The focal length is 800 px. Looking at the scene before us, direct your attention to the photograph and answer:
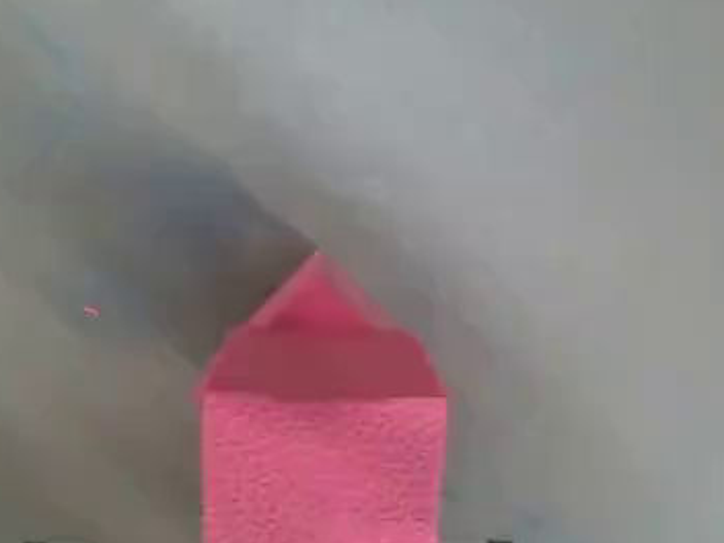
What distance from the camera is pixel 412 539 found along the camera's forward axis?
7.72 inches

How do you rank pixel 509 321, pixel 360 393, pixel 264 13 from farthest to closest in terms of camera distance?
pixel 509 321, pixel 264 13, pixel 360 393

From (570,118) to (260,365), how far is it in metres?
0.157

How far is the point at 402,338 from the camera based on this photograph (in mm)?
266

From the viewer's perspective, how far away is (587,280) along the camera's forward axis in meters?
0.314

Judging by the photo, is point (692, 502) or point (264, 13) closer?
point (264, 13)

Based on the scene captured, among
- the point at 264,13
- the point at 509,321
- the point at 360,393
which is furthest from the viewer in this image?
the point at 509,321

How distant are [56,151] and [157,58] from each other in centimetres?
5.1

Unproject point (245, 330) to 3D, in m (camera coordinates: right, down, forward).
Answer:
(-0.040, 0.020, 0.269)

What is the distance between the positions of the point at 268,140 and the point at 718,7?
17.1cm

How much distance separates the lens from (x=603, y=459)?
326mm

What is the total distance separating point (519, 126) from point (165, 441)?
18.4 cm

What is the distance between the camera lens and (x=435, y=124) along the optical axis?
30.1cm

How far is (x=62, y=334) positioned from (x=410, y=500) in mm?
173

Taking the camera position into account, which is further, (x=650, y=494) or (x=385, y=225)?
(x=650, y=494)

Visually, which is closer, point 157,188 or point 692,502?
point 157,188

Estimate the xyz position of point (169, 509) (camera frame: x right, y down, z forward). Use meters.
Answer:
(-0.079, 0.098, 0.319)

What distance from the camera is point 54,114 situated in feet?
0.958

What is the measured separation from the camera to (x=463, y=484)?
324 mm

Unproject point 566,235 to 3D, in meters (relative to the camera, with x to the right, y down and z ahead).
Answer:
(0.078, -0.013, 0.310)

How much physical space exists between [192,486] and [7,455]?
7.6 cm

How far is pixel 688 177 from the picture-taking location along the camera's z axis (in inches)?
12.19

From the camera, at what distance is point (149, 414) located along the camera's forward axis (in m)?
0.312
